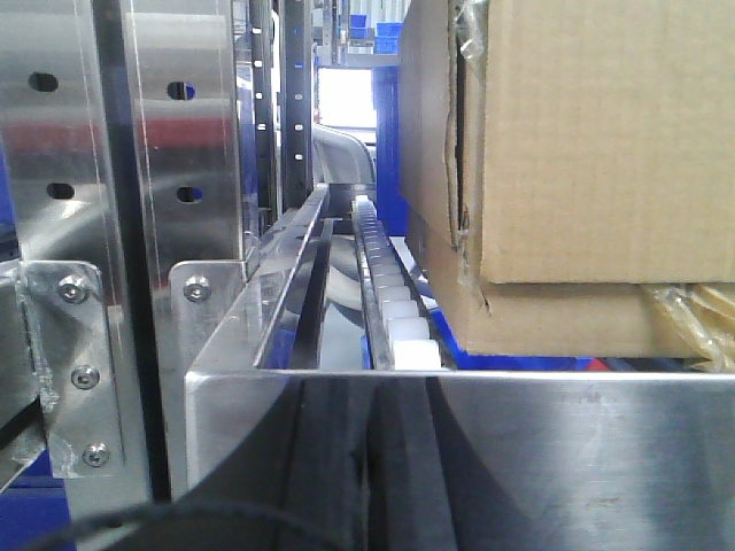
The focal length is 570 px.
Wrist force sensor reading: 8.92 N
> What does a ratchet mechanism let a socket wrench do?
Turn a fastener without being repositioned
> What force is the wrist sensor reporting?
The wrist sensor is reporting 8.92 N.
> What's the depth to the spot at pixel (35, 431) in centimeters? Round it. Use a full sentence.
Relative to the camera, the spot at pixel (35, 431) sits at a depth of 30 centimeters.
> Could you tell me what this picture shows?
It shows a shiny metal rack with a row of small white rollers, with cardboard boxes on the right and blue items in the background.
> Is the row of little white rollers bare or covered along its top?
Bare
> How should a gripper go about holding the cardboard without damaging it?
Grip gently, without crushing its sides
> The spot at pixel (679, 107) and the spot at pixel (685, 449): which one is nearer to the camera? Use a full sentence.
From the camera's viewpoint, the closer of the spot at pixel (679, 107) and the spot at pixel (685, 449) is the spot at pixel (685, 449).
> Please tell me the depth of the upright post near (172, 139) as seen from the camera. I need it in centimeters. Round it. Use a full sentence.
The z-distance from the camera to the upright post near (172, 139) is 27 centimeters.
